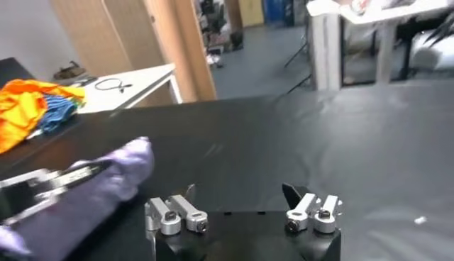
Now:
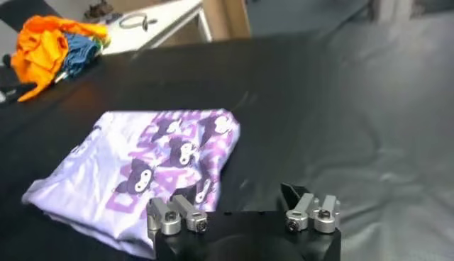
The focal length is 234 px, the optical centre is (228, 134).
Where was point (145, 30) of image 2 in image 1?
[122, 92]
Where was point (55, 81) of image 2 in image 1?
[28, 138]
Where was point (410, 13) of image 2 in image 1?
[339, 84]
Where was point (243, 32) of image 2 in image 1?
[209, 95]
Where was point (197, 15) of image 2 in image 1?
[168, 81]
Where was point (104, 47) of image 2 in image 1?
[81, 106]
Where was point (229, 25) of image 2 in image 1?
[197, 90]
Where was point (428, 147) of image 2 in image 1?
[340, 176]
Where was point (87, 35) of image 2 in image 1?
[66, 96]
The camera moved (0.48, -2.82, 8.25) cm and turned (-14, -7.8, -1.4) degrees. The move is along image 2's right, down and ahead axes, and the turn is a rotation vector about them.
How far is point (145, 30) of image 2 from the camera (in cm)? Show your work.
In image 1: (122, 92)
Lens distortion: small
With the camera's turn undone = (122, 92) rotated by (14, 7.8, 1.4) degrees = (154, 31)
Shift in x = 154 - 145 = 9 px, too small to triangulate
Depth by eye ≈ 93.8 cm
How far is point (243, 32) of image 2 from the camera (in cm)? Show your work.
In image 1: (209, 95)
Lens distortion: small
With the camera's turn undone = (209, 95) rotated by (14, 7.8, 1.4) degrees = (243, 32)
Shift in x = 243 - 243 = 0 px, too small to triangulate
Depth by eye ≈ 214.6 cm
